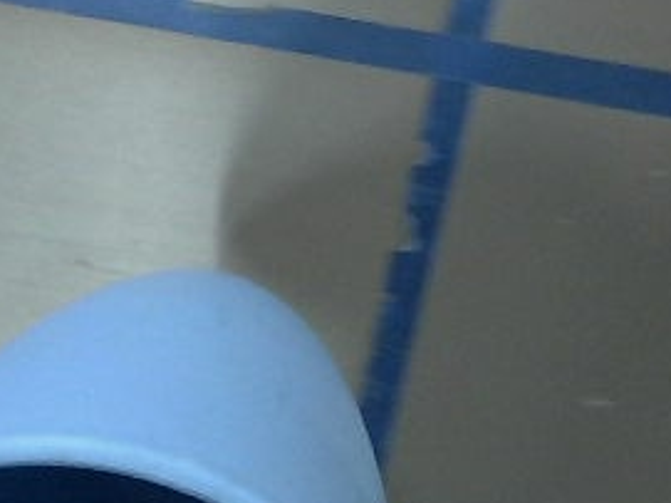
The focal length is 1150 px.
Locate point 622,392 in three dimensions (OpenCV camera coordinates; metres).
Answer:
(0.069, 0.034, 0.278)

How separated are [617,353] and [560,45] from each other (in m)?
0.074

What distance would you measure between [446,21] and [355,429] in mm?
108

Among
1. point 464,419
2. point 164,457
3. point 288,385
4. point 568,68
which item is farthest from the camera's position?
point 464,419

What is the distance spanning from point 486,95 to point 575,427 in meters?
0.084

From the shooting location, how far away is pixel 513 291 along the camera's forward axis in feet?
0.901

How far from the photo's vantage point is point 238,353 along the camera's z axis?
0.565 feet

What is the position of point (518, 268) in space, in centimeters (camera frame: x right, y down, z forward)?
(4.3, 0.4, 27.3)

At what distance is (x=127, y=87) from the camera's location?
0.889ft

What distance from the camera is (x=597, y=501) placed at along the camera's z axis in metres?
0.286

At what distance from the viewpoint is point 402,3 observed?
0.260 m

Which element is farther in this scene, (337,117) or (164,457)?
(337,117)

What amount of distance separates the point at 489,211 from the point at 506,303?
0.90 inches

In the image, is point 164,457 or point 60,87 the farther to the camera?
point 60,87

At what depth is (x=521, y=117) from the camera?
0.264 meters

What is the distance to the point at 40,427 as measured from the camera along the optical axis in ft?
0.416

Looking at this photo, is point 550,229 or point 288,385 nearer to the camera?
point 288,385

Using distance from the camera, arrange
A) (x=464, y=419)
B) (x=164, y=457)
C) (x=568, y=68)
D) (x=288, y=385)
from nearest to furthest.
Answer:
(x=164, y=457), (x=288, y=385), (x=568, y=68), (x=464, y=419)

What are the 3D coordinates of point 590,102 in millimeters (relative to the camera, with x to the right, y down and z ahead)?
(58, -34, 262)

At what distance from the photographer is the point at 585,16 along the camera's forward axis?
0.257 metres

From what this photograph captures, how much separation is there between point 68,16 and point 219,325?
0.380 ft

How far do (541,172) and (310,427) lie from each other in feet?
0.406

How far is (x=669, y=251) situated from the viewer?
0.269 m
